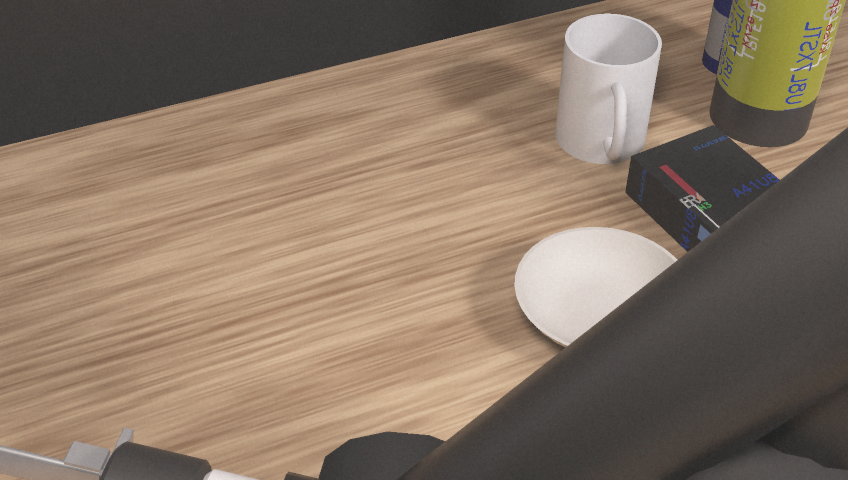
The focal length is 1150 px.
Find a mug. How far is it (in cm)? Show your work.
Position in the image: (606, 87)
Edges: (593, 162), (617, 14)
Size in the image = √((617 - 593)² + (162 - 14)²) = 150 px
Actual size ≈ 12.7 cm
Distance = focal length · actual size / size in the image = 1150 · 12.7 / 150 = 97.4 cm
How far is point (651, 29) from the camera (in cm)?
96.1
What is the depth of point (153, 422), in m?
0.79
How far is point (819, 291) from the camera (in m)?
0.42
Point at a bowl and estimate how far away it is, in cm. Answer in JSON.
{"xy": [584, 277], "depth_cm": 88.2}
